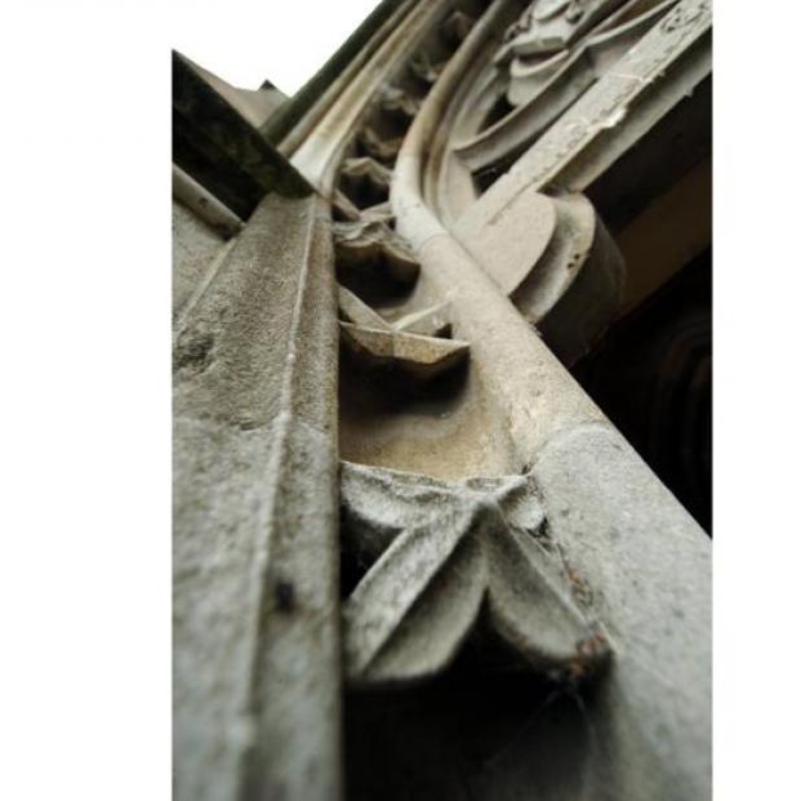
Q1. What gripper opening do I need for the carved foliage ornament at (454, 578)? A rough figure will do. Reply in plain English.
A1. Somewhere near 120 millimetres.

Q2. Please tell me the depth of the carved foliage ornament at (454, 578) as seen from the camera. A rough figure will do. Reply in plain English.
A2. Somewhere near 285 millimetres.

